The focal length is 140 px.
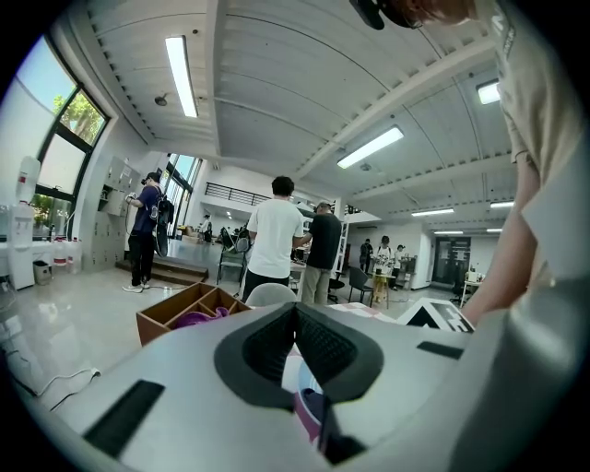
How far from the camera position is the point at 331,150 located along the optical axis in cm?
213.7

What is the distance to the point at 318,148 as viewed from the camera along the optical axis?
238.2cm

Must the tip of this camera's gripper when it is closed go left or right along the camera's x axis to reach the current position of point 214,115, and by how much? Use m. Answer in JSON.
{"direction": "left", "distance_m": 1.195}

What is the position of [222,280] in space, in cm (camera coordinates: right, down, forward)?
(-149.7, 95.7, 264.3)

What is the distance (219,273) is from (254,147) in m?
2.725

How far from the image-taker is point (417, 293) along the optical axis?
12.168ft

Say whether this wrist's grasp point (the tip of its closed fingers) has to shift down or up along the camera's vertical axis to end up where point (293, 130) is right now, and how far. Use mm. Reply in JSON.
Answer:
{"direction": "up", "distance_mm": 1815}

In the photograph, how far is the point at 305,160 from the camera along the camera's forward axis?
284.9cm

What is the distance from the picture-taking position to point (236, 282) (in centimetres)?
277.2

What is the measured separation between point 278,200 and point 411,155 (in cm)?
254.3

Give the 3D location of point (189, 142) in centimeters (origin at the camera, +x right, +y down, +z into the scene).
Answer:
(-235.0, -208.0, 233.0)

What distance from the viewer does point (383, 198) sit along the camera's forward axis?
3739 mm

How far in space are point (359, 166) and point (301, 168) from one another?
51.54 inches

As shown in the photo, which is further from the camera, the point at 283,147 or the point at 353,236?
the point at 353,236

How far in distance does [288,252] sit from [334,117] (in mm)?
1982

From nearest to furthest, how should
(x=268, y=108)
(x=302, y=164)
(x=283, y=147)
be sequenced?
(x=268, y=108) < (x=283, y=147) < (x=302, y=164)

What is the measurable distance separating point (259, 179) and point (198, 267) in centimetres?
386.4

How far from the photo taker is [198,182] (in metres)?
5.001

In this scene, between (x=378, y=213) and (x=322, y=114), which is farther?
(x=378, y=213)

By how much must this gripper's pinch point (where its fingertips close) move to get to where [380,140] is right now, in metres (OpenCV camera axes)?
(1.097, -1.272, 1.310)

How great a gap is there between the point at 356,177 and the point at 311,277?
2.720 meters

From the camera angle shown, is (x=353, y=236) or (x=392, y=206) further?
(x=353, y=236)

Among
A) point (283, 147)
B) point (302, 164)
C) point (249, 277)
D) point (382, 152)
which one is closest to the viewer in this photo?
point (249, 277)

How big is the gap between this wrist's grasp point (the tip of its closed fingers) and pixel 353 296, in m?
3.575

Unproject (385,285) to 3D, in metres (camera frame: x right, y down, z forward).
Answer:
(2.221, 1.226, 2.922)

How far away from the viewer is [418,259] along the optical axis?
4303mm

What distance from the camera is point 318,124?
1.814 m
